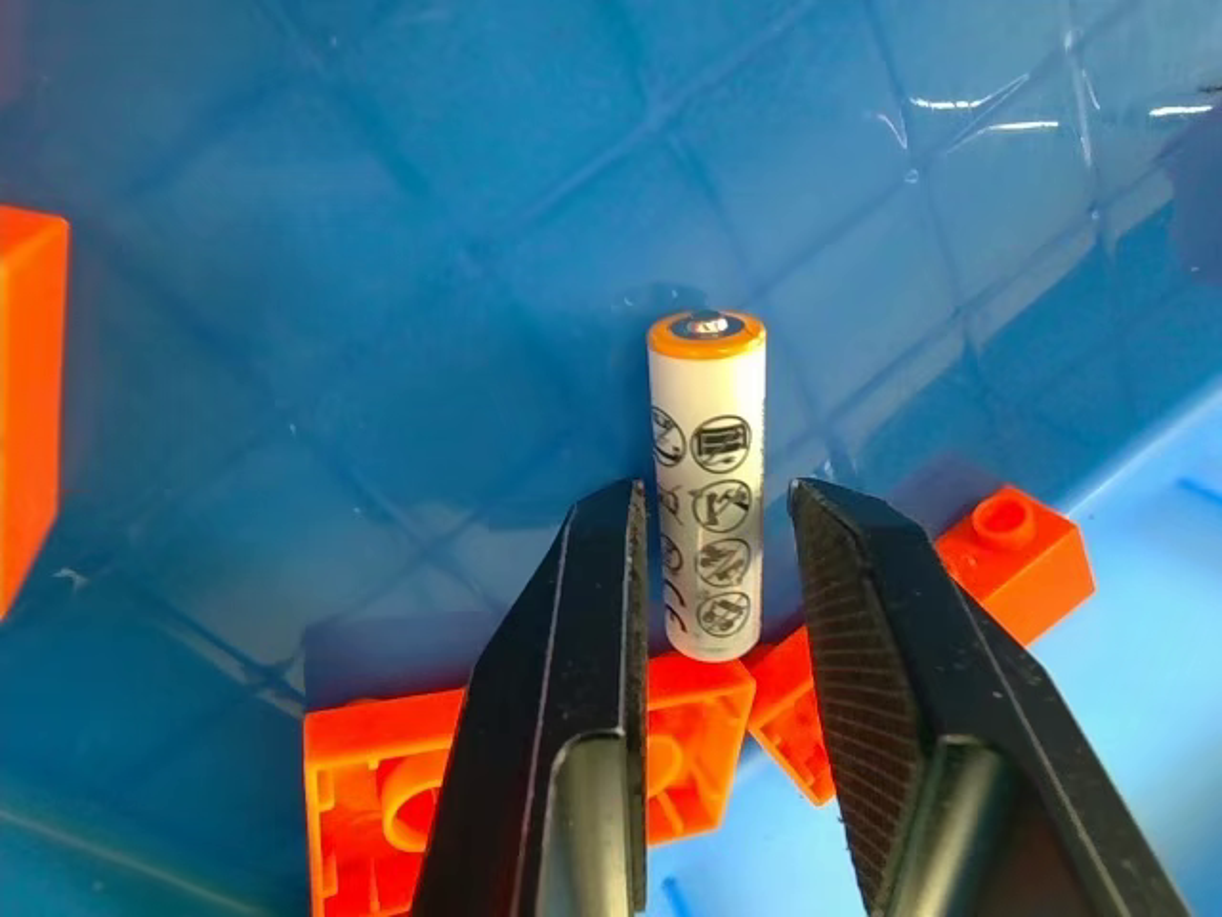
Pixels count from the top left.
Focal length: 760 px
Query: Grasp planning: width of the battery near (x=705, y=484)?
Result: 0.5 inches
